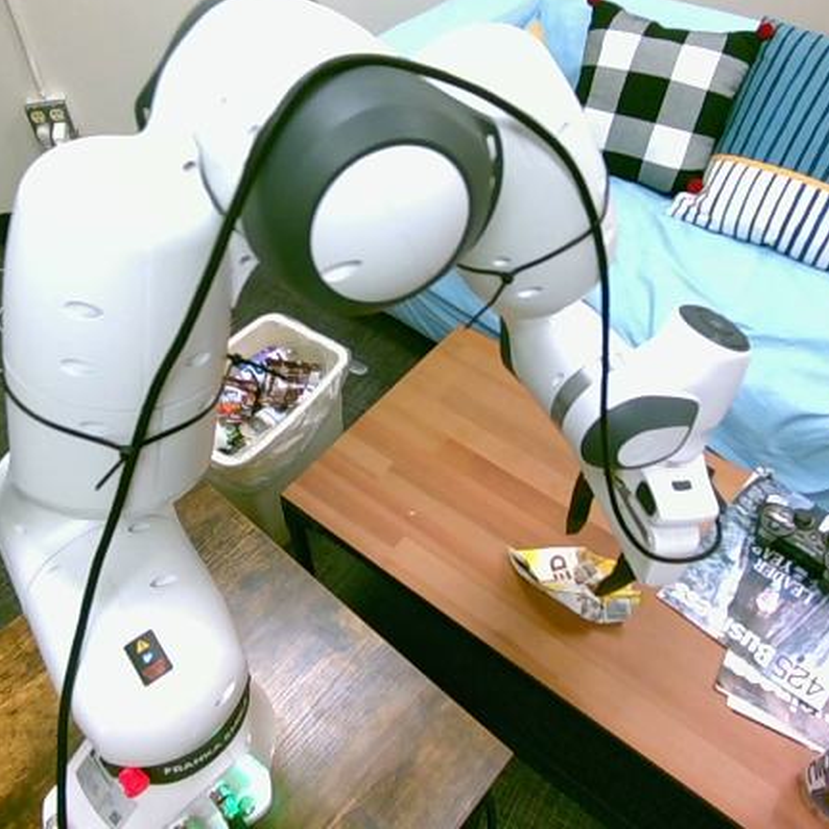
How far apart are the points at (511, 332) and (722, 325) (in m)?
0.177
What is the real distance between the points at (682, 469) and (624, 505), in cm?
7.9
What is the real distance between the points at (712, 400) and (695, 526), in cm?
13.1
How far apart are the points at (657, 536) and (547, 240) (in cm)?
37.3
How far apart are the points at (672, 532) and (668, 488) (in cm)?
4.1
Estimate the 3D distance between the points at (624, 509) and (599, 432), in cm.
18.3
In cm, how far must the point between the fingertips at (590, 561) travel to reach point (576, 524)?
4.4
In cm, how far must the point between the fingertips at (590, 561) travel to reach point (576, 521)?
4.7
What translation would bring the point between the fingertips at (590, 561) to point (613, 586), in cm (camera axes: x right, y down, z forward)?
0.9, 1.2, -5.8
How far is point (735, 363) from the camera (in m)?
0.618
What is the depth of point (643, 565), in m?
0.712
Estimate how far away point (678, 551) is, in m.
0.686
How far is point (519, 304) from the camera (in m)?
0.459
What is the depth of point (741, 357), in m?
0.618
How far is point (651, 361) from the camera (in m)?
0.609
